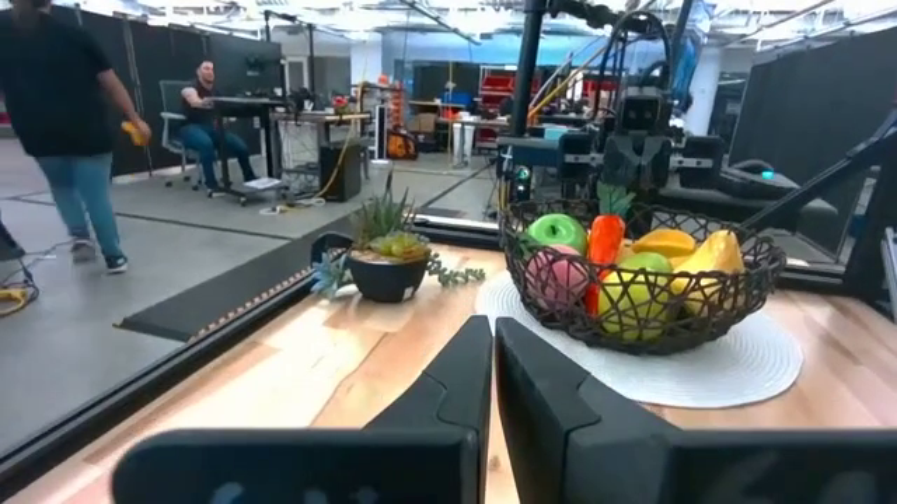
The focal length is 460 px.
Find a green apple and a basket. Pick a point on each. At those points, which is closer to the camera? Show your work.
Green apple: pixel (555, 230), depth ≈ 49.3 cm
Basket: pixel (649, 321), depth ≈ 40.6 cm
Depths: 40.6 < 49.3
Closer to the camera: basket
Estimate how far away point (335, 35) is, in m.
4.753
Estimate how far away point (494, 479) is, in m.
0.293
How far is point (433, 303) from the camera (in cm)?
51.9
